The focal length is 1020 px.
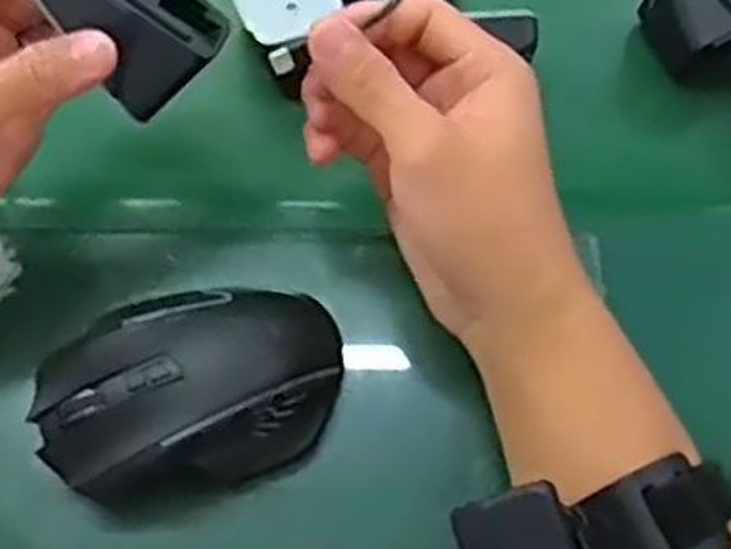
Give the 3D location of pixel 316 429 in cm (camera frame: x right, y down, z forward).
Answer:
(-1.9, 6.1, 40.5)

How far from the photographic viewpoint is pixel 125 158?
48.8cm

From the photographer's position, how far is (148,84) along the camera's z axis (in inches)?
14.69

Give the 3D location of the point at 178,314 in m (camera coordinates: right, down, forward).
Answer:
(-0.071, 0.015, 0.396)

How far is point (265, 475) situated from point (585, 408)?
13.4 centimetres

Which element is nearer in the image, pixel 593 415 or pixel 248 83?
pixel 593 415

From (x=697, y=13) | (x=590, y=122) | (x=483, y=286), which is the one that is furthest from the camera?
(x=590, y=122)

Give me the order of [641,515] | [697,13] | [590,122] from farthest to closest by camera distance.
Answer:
[590,122] > [697,13] > [641,515]

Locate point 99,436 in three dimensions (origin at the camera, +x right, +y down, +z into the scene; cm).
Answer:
(-9.7, 5.9, 38.1)

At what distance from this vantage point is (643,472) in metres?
0.336

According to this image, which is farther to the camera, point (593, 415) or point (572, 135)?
point (572, 135)

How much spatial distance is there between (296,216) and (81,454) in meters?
0.155

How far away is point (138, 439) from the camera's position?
0.377 metres

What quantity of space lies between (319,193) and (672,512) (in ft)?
0.752

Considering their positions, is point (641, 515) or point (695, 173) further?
point (695, 173)

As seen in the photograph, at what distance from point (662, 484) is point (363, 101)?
0.163 meters

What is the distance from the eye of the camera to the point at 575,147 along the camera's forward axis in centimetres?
51.7

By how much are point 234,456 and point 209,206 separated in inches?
5.49

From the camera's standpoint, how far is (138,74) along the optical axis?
0.370 m

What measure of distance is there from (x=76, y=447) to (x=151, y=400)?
0.033 meters

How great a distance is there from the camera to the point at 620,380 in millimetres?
346

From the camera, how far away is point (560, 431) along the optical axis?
1.136 feet

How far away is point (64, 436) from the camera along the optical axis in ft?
1.270
